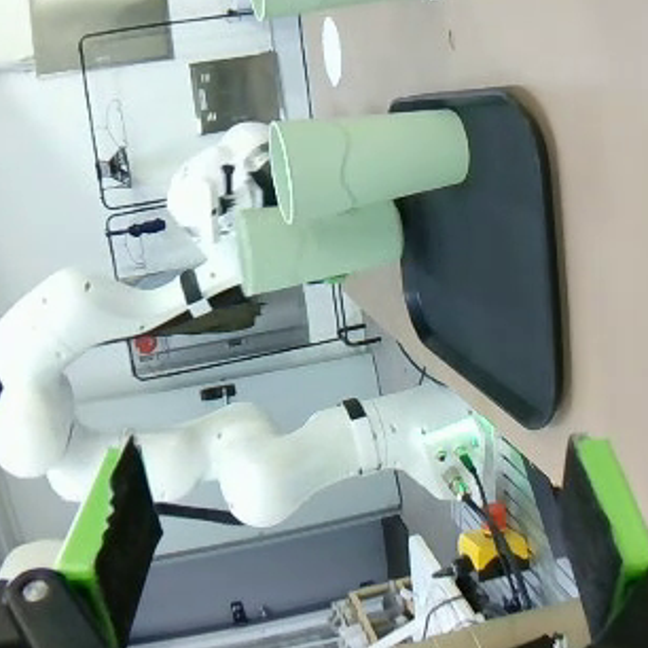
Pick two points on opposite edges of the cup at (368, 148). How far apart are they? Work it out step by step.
True size ≈ 7.0 cm
Edges: (365, 117), (374, 201)
Apparent size = sqrt((374 - 365)^2 + (201 - 117)^2) = 84 px
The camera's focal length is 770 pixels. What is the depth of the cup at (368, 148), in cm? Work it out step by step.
Depth = focal length * true size / apparent size = 770 * 7.0 / 84 = 64.2 cm
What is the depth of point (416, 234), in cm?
80.8
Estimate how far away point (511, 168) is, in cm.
56.3
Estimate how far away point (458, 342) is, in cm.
74.3
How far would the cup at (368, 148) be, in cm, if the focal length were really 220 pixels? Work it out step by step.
Depth = focal length * true size / apparent size = 220 * 7.0 / 84 = 18.3 cm
